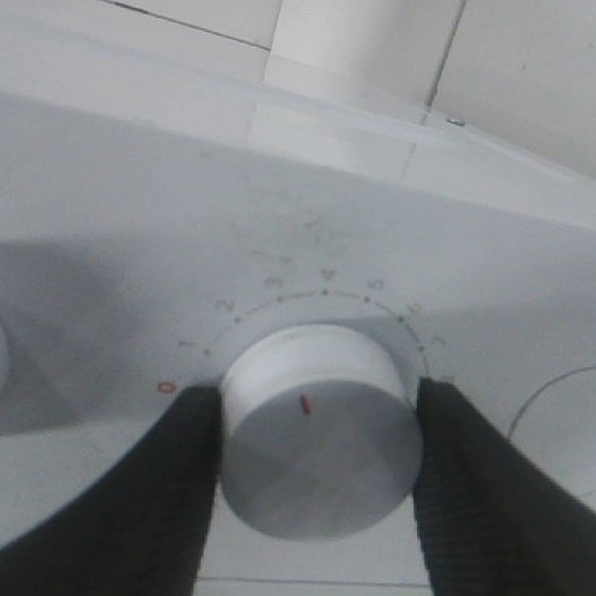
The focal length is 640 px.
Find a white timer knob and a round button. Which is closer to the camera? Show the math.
White timer knob: at (316, 438), depth ≈ 10.7 cm
Round button: at (583, 433), depth ≈ 14.4 cm
Compare the depths: 10.7 < 14.4
Answer: white timer knob
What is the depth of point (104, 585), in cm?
6.2
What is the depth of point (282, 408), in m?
0.10
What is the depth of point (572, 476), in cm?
14.8
